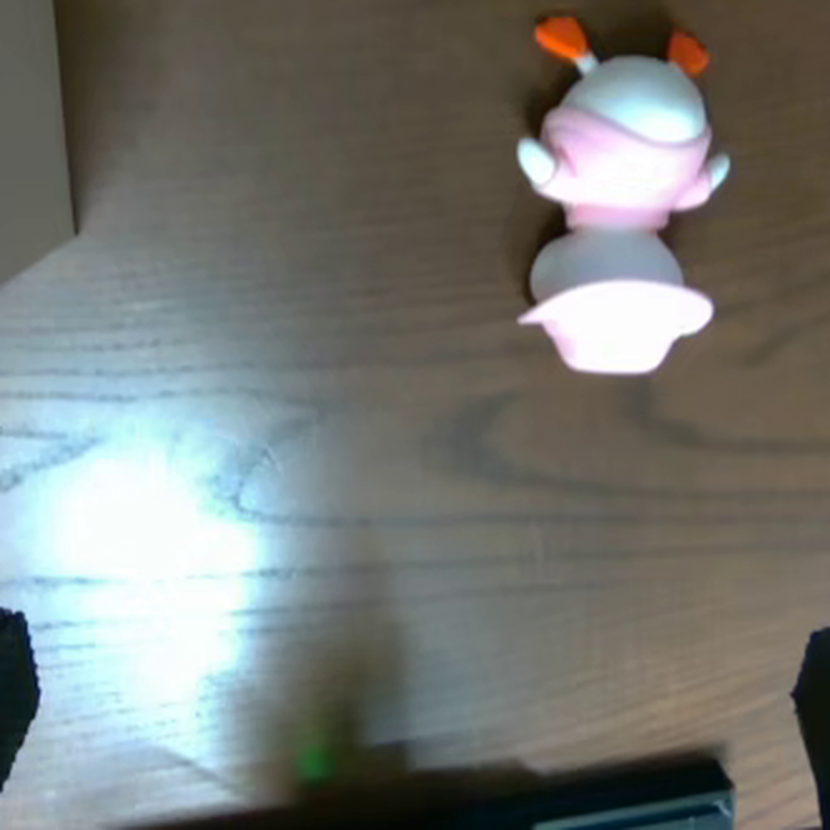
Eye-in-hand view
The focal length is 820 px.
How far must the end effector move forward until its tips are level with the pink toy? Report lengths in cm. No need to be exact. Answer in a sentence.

Along where the gripper points, the separation between its tips and the pink toy is 20cm.

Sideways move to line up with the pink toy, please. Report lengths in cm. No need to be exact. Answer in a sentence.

The left/right gap between the gripper fingers and the pink toy measures 7cm to the right.

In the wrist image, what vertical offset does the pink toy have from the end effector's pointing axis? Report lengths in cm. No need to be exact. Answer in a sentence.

From the hand camera's perspective, the pink toy is offset from the gripper centerline by 3cm up.

